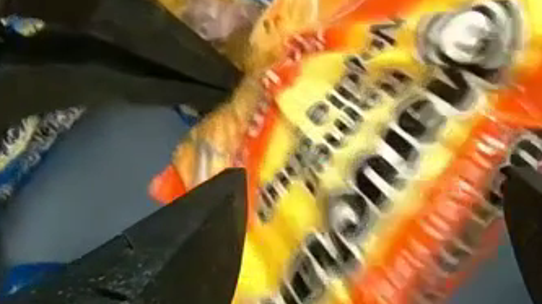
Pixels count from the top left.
The distance from the camera to the spot at column 215, row 98 is 18.7 centimetres.
In the real scene, the spot at column 215, row 98 and the spot at column 23, row 38 are separated by 6.1 centimetres, point to point.
Between the spot at column 233, row 73 and the spot at column 503, row 83, the more distant from the lens is the spot at column 233, row 73.
